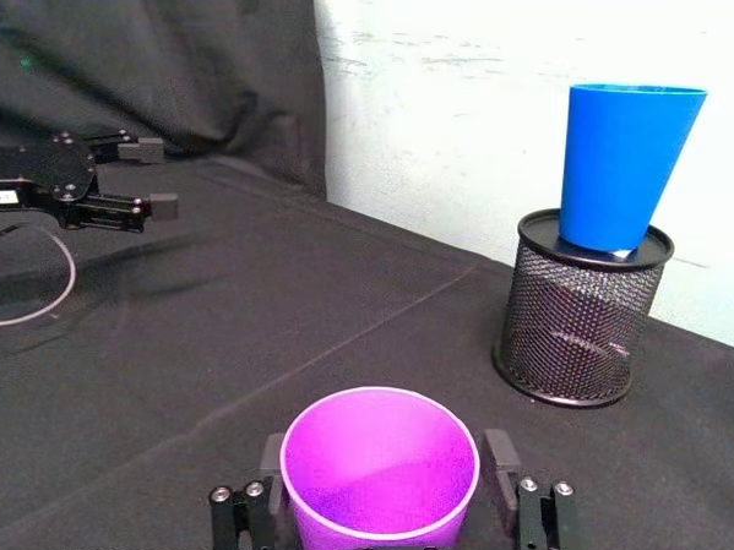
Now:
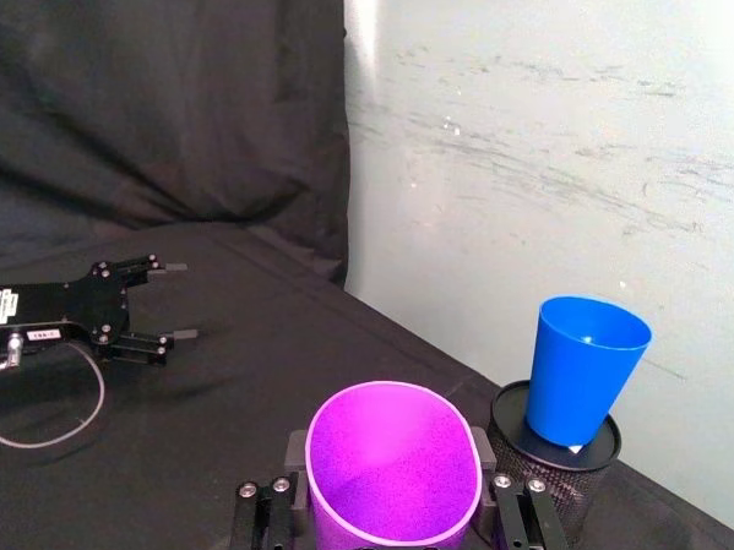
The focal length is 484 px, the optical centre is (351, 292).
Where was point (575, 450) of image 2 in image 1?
[621, 255]
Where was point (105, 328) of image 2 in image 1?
[70, 187]
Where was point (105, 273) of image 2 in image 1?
[69, 141]
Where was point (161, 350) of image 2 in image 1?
[135, 210]
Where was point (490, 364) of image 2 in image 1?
hidden
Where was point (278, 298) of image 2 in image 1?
[268, 213]
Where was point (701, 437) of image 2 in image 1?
[728, 329]
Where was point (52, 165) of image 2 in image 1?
[12, 91]
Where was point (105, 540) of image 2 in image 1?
[82, 415]
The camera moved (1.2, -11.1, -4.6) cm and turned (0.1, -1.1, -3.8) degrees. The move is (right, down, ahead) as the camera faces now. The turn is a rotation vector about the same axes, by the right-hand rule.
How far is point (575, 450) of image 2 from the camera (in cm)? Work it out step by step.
In image 1: (621, 255)
Lens distortion: small
Corrected for the turn = (621, 255) rotated by (-0.1, 1.1, 3.8) degrees = (635, 274)
Disparity in y = 274 - 450 = -176 px
Pixels from centre = 274 - 292 = -18 px
Depth = (focal length × move down - pixels from centre × move ahead) / disparity = (484 × (-11.1) - (-18) × (-4.6)) / (-176) = (-5372.4 - 82.8) / (-176) = -5455.2 / (-176) = 31.0 cm
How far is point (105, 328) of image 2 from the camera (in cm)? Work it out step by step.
In image 1: (70, 187)
Lens distortion: small
Corrected for the turn = (70, 187) rotated by (-0.1, 1.1, 3.8) degrees = (90, 171)
Disparity in y = 171 - 328 = -157 px
Pixels from centre = 171 - 292 = -121 px
Depth = (focal length × move down - pixels from centre × move ahead) / disparity = (484 × (-11.1) - (-121) × (-4.6)) / (-157) = (-5372.4 - 556.6) / (-157) = -5929 / (-157) = 37.8 cm
